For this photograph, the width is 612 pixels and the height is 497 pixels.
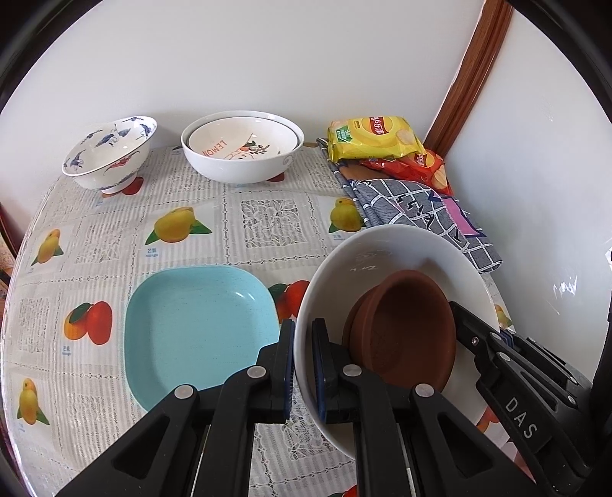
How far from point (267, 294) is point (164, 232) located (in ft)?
0.546

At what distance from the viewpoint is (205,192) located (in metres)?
0.319

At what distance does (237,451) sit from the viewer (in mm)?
43

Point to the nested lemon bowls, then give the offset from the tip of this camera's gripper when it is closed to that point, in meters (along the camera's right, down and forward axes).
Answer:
(243,149), offset (-0.106, -0.244, 0.247)

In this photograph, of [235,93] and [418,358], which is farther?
[235,93]

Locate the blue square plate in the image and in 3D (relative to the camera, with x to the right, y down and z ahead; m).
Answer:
[199,325], at (-0.100, 0.058, 0.209)

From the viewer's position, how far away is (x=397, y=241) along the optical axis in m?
0.122

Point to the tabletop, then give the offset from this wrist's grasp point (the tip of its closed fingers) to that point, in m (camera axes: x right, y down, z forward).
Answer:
(268,222), offset (-0.045, -0.094, 0.180)

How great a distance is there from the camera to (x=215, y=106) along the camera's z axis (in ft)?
1.167

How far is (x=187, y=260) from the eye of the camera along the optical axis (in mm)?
255

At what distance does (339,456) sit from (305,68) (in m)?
0.592

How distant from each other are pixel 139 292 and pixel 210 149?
0.938 ft

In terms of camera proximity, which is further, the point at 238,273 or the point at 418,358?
the point at 238,273

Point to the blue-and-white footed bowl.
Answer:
(111,153)

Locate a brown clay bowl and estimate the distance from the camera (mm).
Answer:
(406, 329), 123 mm

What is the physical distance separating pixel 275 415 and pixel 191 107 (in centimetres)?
48.9

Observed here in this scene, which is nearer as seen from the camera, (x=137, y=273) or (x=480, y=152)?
(x=137, y=273)

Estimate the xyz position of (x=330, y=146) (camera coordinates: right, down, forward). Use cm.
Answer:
(5.2, -21.9, 39.2)

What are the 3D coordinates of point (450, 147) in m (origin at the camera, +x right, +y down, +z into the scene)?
(0.423, -0.337, 0.510)

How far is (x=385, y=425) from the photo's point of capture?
2.00 inches

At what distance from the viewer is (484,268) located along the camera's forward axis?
32.0 centimetres

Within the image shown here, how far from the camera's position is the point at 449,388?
0.113 m
